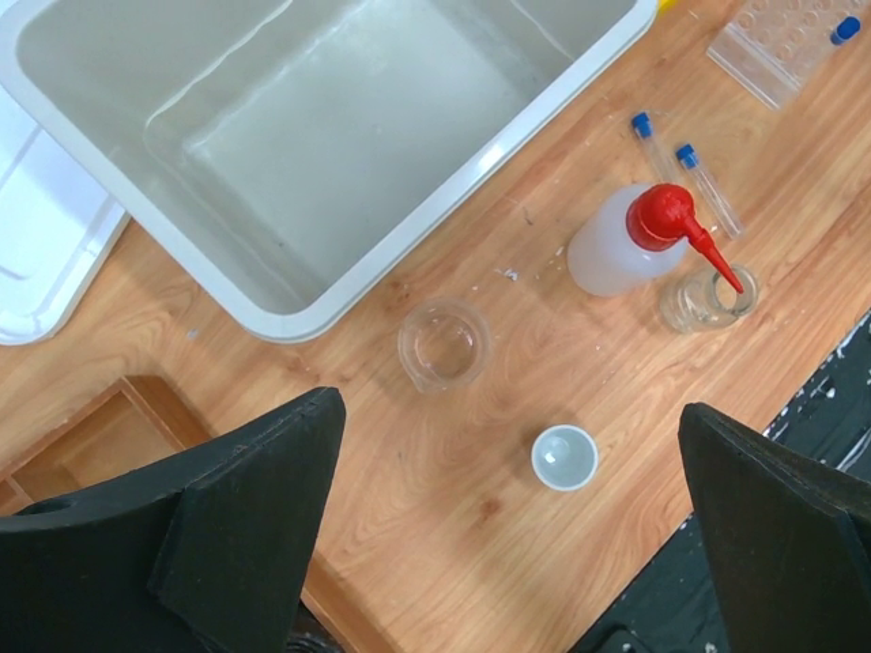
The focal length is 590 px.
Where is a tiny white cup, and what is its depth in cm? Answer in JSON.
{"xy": [566, 456], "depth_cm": 41.3}
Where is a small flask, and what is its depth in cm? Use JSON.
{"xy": [702, 305], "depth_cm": 41.1}
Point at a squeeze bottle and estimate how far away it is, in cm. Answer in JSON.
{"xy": [626, 248], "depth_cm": 34.2}
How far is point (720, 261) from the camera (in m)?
0.318
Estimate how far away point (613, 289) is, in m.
0.409
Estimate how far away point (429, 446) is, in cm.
42.8
